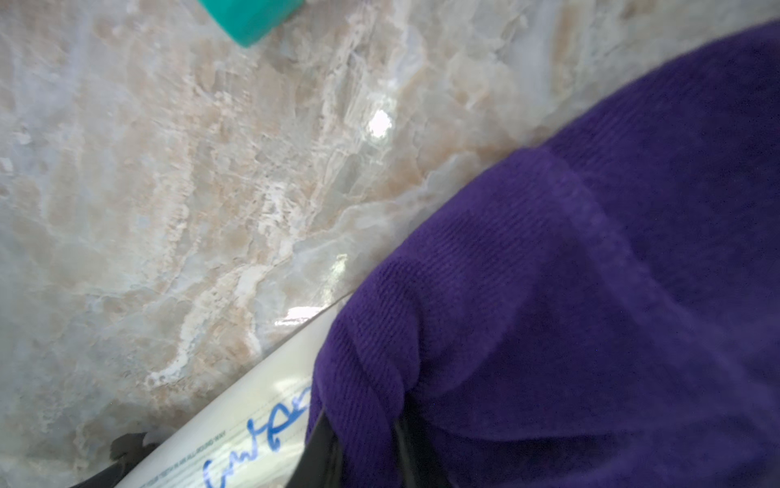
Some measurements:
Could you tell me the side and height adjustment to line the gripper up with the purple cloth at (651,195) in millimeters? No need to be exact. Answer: Right 74 millimeters, up 66 millimeters.
